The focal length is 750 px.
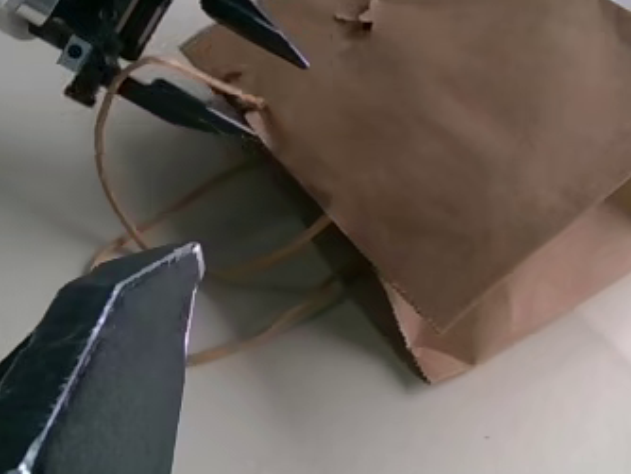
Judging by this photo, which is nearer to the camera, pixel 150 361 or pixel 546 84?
pixel 150 361

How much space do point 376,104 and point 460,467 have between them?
146 millimetres

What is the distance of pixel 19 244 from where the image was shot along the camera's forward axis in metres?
0.326

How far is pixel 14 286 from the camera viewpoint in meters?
0.311

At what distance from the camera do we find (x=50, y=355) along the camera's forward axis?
0.231 feet

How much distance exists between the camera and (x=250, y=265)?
0.321 metres

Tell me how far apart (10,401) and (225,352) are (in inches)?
8.99

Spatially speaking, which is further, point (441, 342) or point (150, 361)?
point (441, 342)

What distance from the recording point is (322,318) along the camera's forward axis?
0.305 metres

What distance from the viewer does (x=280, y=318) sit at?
0.997 ft

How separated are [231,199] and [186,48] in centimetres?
8.2

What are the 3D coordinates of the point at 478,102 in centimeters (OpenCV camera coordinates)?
(6.6, -5.4, 29.3)

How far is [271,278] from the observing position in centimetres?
31.8

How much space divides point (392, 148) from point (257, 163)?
0.090 meters

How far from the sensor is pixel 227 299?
310 mm

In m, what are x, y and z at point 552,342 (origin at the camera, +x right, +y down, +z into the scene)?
(0.097, 0.043, 0.299)

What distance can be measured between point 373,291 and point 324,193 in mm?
48

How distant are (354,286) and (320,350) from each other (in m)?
0.035

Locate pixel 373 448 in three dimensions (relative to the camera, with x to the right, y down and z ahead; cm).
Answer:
(2.1, 7.5, 26.7)

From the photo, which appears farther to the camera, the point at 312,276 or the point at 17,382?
the point at 312,276

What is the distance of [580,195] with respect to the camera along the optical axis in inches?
10.23
